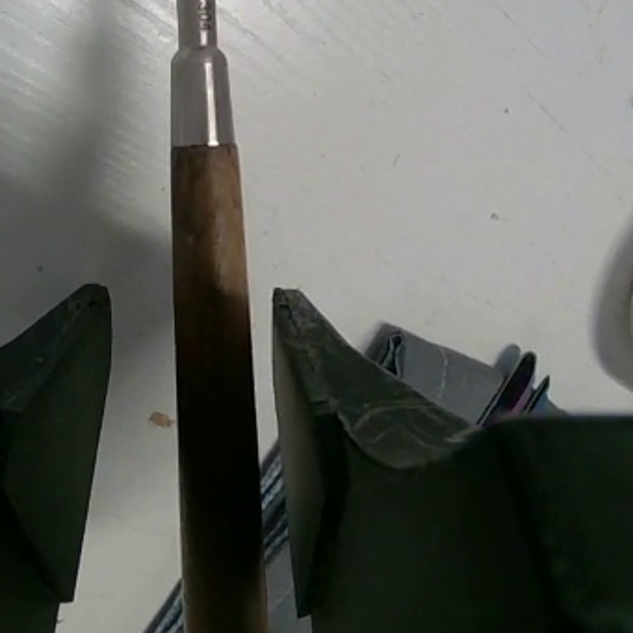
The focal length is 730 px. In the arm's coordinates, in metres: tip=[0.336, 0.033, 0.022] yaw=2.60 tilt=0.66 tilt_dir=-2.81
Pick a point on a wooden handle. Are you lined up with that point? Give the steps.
Wooden handle: pixel (223, 587)
Going straight down, the gripper lands at: (171, 283)
Offset right in the picture ≈ -0.015 m, ignoring height (the point only appears right of the landing spot because of the viewpoint)
Offset up in the picture ≈ -0.021 m
Picture right, in the arm's axes = (cos(yaw), sin(yaw)) = (cos(2.60), sin(2.60)) = (-0.857, 0.516)
Picture up, in the arm's axes = (-sin(yaw), cos(yaw)) = (-0.516, -0.857)
Move = offset right · picture right + offset up · picture up = -0.015 · (-0.857, 0.516) + (-0.021) · (-0.516, -0.857) = (0.024, 0.010) m
New position = tip + move = (0.336, 0.033) + (0.024, 0.010) = (0.360, 0.043) m
Length of the move = √(0.024² + 0.010²) = 0.026 m
Lined up (within 0.02 m)? 0.026 ≥ 0.02, so no
